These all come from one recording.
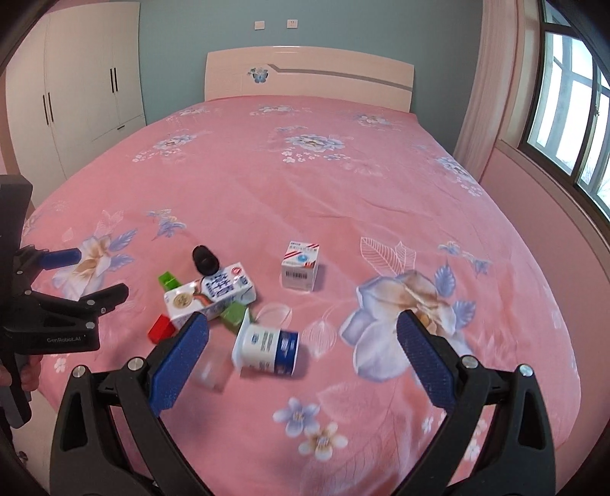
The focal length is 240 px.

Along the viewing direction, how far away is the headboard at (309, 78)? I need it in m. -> 1.51m
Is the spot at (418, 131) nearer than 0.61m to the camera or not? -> no
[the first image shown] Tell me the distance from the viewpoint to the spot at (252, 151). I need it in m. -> 0.70m
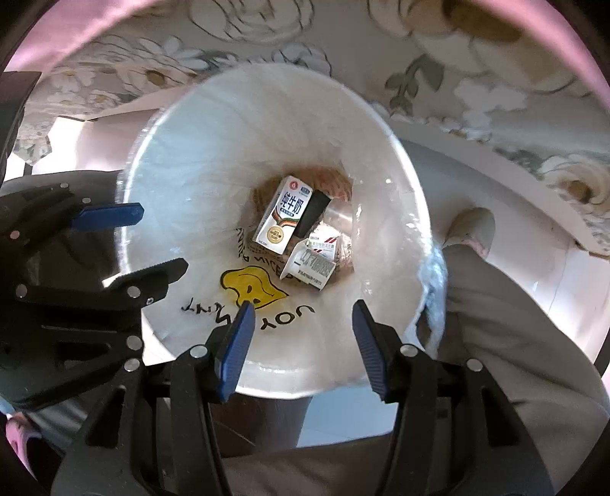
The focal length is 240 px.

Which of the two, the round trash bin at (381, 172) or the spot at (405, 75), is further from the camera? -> the round trash bin at (381, 172)
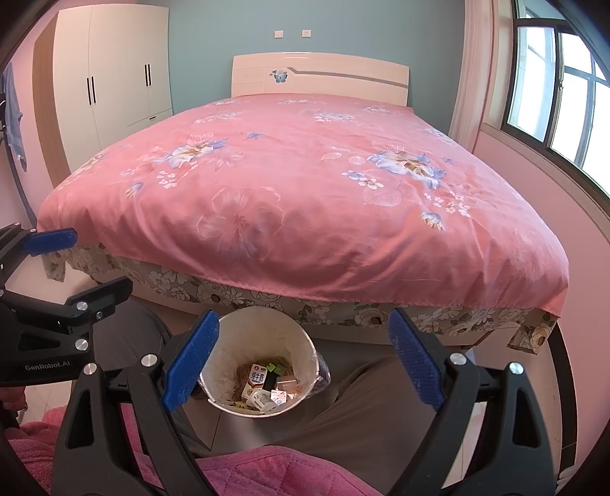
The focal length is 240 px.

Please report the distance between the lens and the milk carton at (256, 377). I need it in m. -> 0.60m
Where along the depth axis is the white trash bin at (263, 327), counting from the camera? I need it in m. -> 0.55m
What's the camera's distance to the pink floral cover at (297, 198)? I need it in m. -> 0.38m
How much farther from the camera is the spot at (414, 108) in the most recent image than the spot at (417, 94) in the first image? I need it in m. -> 0.39m
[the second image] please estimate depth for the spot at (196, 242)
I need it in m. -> 0.26m
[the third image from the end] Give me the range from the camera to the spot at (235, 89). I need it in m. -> 1.61m
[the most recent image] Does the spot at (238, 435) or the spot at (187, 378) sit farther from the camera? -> the spot at (238, 435)
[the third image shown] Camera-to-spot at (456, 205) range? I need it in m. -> 0.41m
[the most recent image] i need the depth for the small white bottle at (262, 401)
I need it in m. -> 0.51m
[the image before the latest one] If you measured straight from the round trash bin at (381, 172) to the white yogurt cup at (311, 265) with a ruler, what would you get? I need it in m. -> 0.22m
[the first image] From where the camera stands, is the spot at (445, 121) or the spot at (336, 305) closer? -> the spot at (336, 305)
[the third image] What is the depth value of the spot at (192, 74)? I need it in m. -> 1.90m
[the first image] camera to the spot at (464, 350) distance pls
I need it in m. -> 0.26m
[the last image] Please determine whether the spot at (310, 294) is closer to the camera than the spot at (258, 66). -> yes
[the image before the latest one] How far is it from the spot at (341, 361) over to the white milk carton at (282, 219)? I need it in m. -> 0.25m
